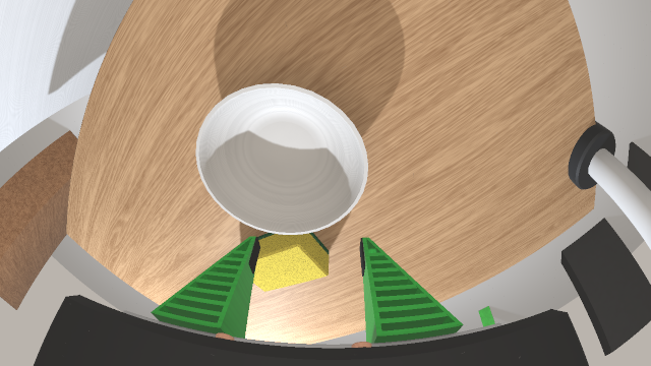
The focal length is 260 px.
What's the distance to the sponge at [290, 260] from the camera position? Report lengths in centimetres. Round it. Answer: Estimated at 27 centimetres.
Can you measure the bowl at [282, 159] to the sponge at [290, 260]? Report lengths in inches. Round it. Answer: Estimated: 4 inches.
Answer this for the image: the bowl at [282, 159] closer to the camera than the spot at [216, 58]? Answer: No
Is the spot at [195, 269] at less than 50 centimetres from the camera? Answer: Yes
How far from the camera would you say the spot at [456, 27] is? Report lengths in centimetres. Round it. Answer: 16 centimetres from the camera.
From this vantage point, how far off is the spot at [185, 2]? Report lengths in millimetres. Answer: 152 millimetres.
